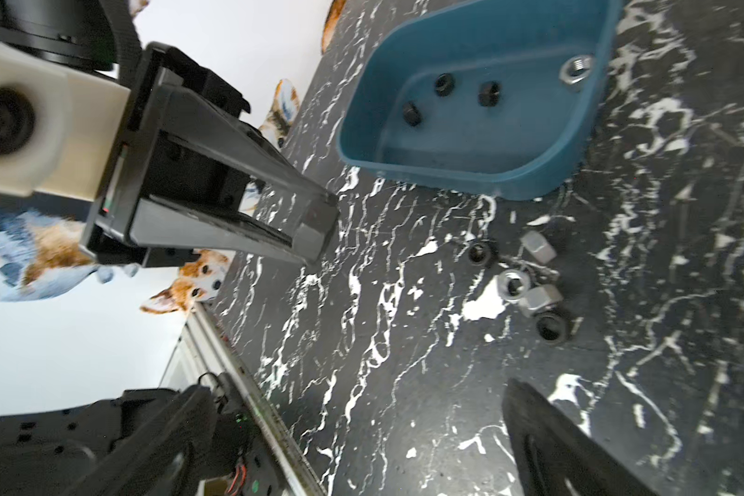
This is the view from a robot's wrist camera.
Q: Given the black hex nut at (411,112), is the silver nut at (535,241) left or right of it in the image?
a) right
b) left
A: a) right
Q: Depth from the camera, the black hex nut at (411,112) as reference: is the silver nut at (535,241) farther or closer?
a) closer
b) farther
A: a) closer
Q: If the robot picked up the silver nut at (535,241) and carried it over to the black hex nut at (411,112), would it move up or down in the image?
a) down
b) up
A: b) up
